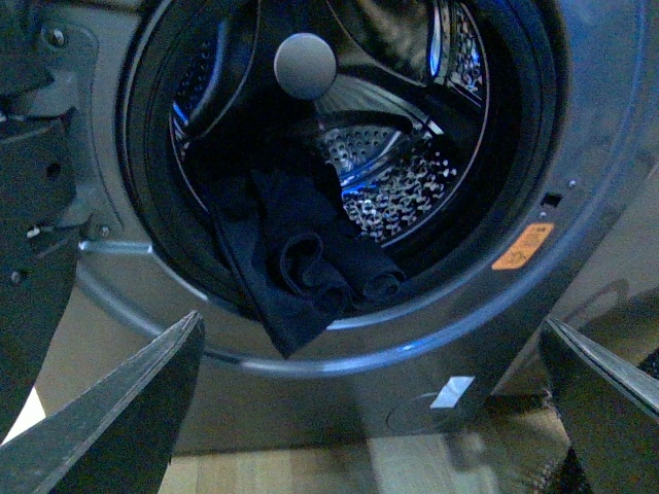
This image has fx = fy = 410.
fingertip plane to the washing machine at <486, 133>	346 mm
side offset the washing machine at <486, 133>	Right: 152 mm
